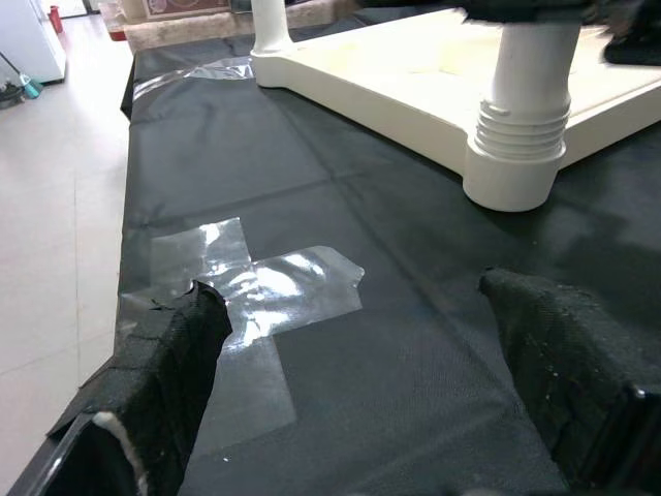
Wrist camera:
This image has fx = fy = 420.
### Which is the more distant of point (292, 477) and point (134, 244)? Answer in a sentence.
Measured from the camera, the farther of point (292, 477) and point (134, 244) is point (134, 244).

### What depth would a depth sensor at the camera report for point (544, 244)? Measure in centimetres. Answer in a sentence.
The estimated depth of point (544, 244) from the camera is 22.9 cm.

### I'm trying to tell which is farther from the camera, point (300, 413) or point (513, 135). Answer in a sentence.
Between point (300, 413) and point (513, 135), the greater distance from the camera belongs to point (513, 135).

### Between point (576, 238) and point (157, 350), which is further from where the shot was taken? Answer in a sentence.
From the camera's viewpoint, the farther of point (157, 350) and point (576, 238) is point (576, 238).

